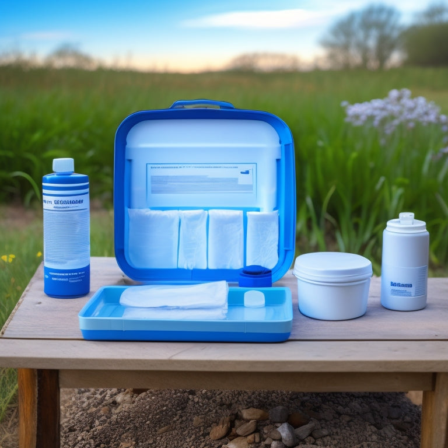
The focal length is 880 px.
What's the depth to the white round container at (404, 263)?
approx. 1.32 m
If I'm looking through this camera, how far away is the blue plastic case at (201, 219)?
approx. 1.49 m
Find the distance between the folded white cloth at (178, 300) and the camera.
approx. 1.30 m
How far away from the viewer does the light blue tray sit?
approx. 1.23 m
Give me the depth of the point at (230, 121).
approx. 1.49 m
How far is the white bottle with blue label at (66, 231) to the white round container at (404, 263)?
approx. 0.51 m
